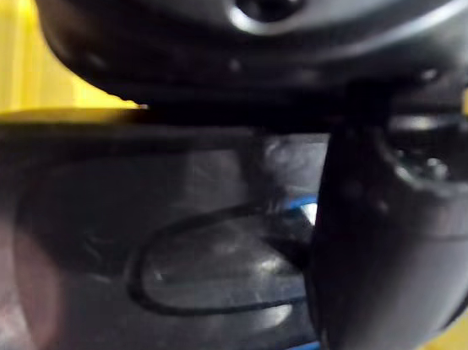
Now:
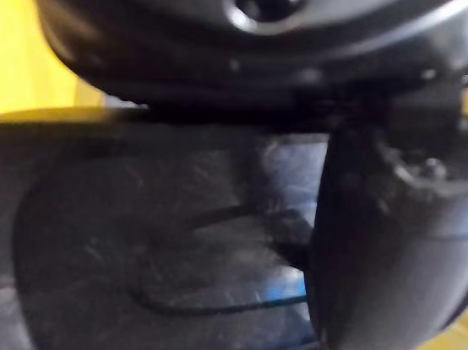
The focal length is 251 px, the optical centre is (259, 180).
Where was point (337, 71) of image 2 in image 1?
on the gripper
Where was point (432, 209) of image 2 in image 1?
on the gripper
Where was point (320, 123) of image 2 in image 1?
on the gripper
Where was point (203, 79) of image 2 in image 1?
on the gripper
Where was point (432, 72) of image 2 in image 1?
on the gripper
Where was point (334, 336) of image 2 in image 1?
on the gripper
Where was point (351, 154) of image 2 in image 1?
on the gripper
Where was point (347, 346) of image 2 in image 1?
on the gripper
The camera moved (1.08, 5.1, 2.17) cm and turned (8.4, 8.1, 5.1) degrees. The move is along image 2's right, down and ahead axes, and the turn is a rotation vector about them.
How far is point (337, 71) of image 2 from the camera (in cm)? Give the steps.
Match in image 1: it moves with the camera, so can't triangulate
Depth by eye ≈ 4.8 cm
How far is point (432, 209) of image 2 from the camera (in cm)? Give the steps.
Match in image 1: it moves with the camera, so can't triangulate
Depth by eye ≈ 4.3 cm
